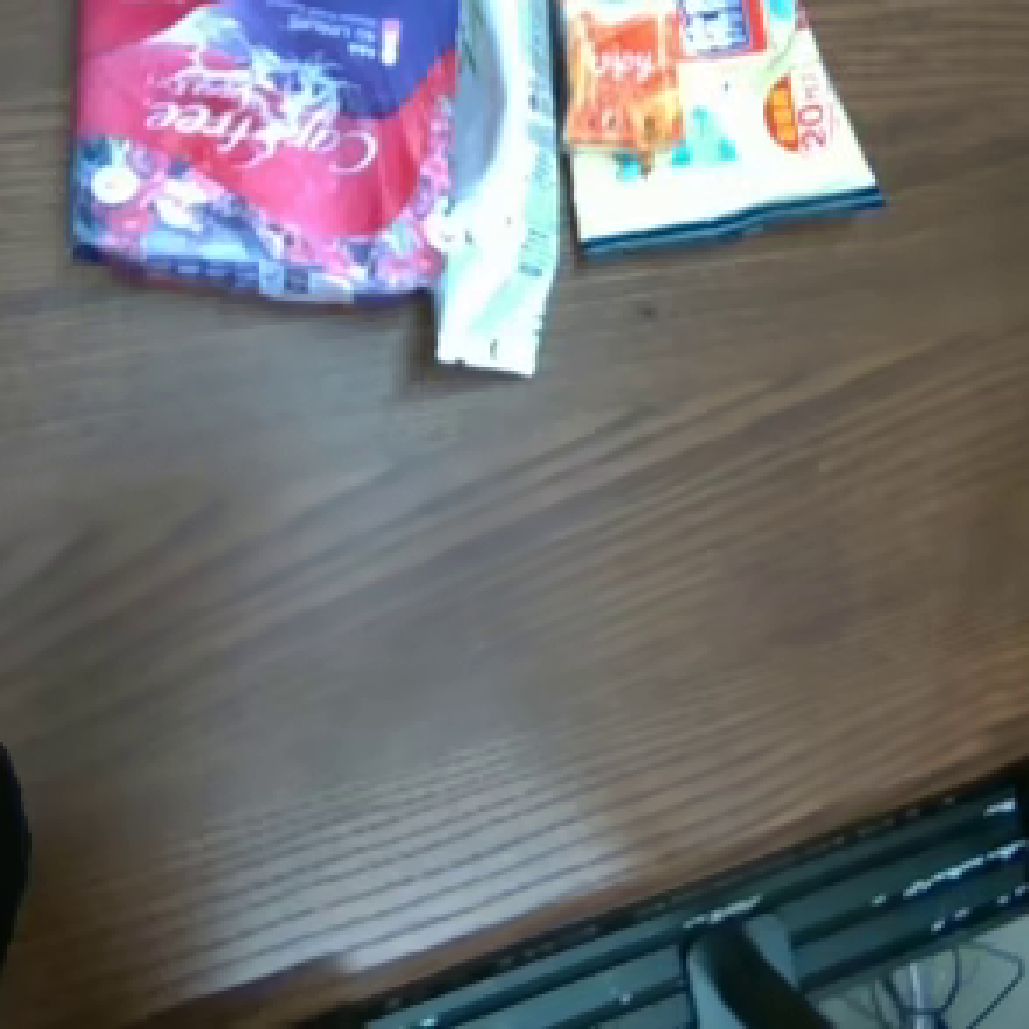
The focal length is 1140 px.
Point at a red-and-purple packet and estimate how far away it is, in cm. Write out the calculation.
Position in the image: (264, 71)
Edge pixels: (79, 91), (451, 138)
Span in pixels = sqrt((451 - 79)^2 + (138 - 91)^2) = 375 px
True span: about 12.5 cm
Depth = focal length * true span / span in pixels = 1140 * 12.5 / 375 = 38.0 cm
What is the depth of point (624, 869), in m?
0.482
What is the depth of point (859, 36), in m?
0.534
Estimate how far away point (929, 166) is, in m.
0.542
